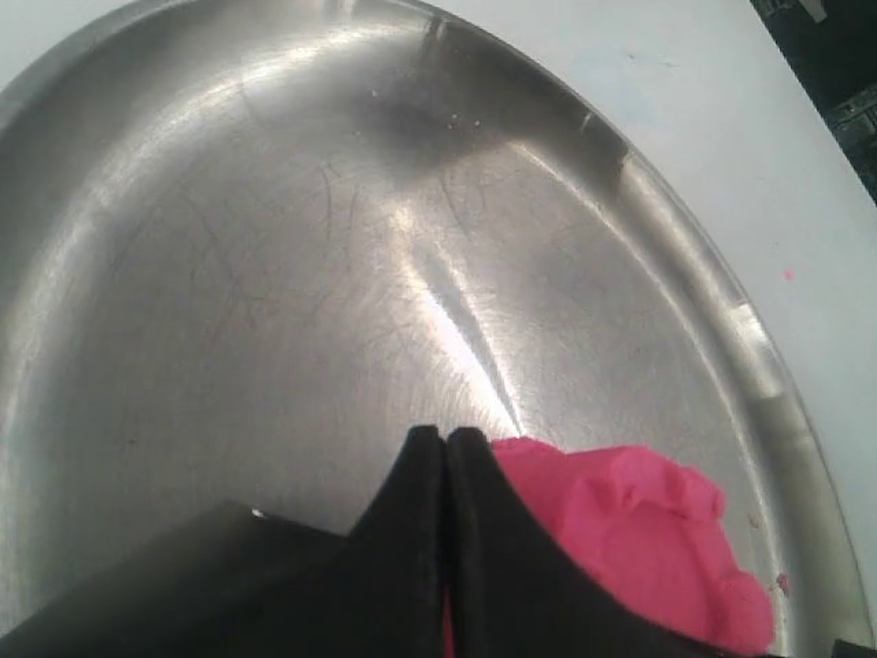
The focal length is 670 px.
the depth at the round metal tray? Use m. 0.138
